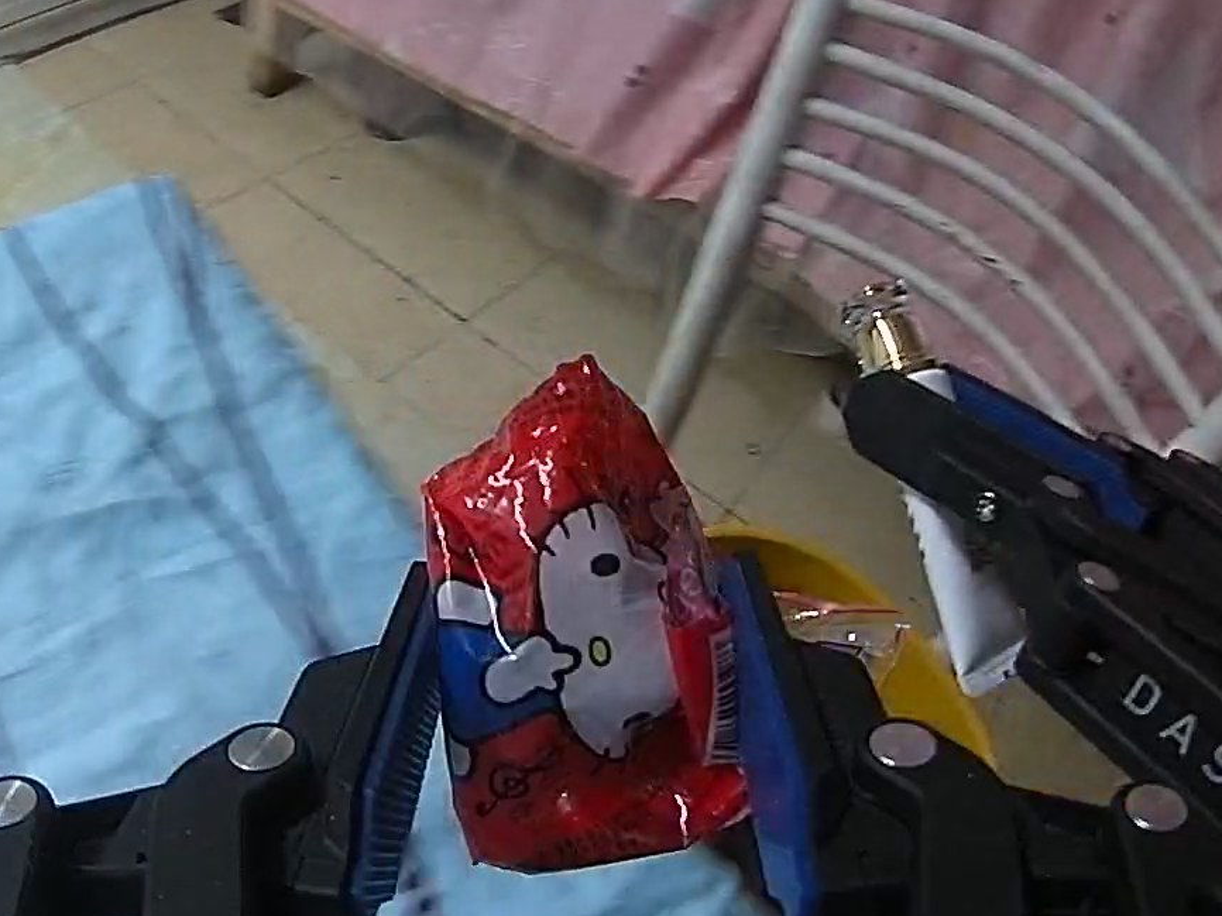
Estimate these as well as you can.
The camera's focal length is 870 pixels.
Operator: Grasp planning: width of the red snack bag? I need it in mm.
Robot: 35
